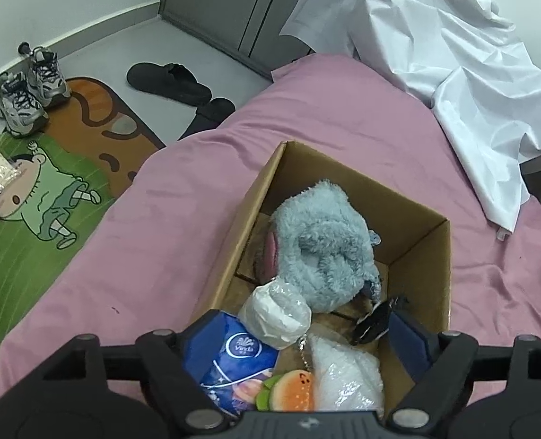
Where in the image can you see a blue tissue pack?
(228, 354)

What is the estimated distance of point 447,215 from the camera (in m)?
0.418

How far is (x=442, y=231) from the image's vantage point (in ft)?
0.875

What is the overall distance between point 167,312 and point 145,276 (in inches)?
1.34

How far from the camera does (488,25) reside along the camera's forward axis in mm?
639

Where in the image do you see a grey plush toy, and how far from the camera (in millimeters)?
(319,247), 243 millimeters

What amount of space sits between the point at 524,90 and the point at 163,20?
1.384m

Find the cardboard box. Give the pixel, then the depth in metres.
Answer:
(425, 247), 0.284 metres

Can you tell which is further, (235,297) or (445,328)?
(235,297)

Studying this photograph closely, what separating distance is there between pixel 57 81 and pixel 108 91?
0.182 m

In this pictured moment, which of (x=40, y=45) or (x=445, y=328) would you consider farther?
(x=40, y=45)

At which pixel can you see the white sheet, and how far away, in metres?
(449, 58), 0.587 metres

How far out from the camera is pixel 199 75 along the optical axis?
115.9 cm

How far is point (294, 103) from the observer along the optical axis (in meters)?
0.437

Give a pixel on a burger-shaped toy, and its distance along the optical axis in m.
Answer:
(294, 388), 0.219 m

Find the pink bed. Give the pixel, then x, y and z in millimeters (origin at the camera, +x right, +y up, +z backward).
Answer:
(170,219), at (-88, 1, -300)

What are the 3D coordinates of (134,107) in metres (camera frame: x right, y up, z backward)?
(-0.418, 0.340, -0.978)

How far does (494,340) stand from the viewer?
32.8 cm

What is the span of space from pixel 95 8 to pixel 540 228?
1460mm

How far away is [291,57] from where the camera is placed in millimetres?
1167

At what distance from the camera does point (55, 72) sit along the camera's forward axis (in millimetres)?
841

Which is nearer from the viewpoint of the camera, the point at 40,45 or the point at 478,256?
the point at 478,256

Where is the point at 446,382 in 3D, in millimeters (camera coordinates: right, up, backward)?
(39, -37, -66)
